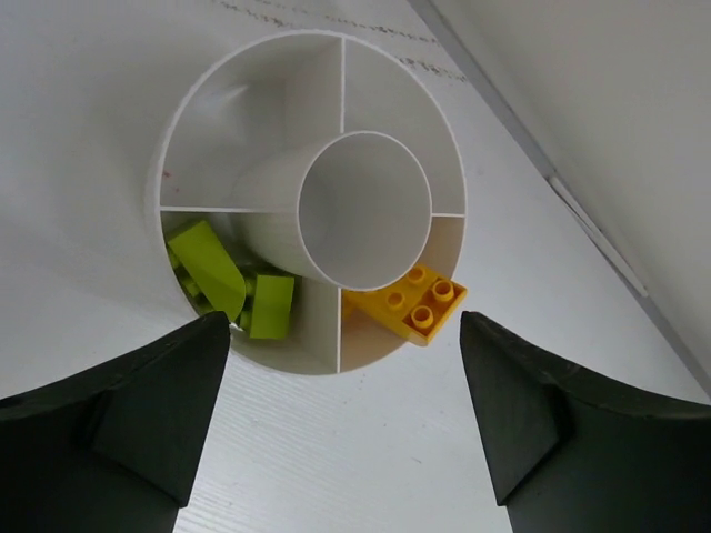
Find the distance between pixel x=462, y=466 and pixel x=324, y=131. Give it in cm. Format: JSON
Answer: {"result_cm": 32.0}
Find the distance between pixel x=541, y=378 and pixel x=556, y=19. Give it in cm. Format: JSON
Answer: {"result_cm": 30.6}
Find the distance between pixel x=430, y=171 and pixel x=22, y=297. Give it in cm. Format: JSON
Answer: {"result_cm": 21.3}
Which is further off, pixel x=471, y=225 or pixel x=324, y=131? Format: JSON
Answer: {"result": "pixel x=471, y=225"}
Where along the depth axis is pixel x=541, y=378, counting from the camera (cm)? Format: JSON
Answer: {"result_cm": 8.6}
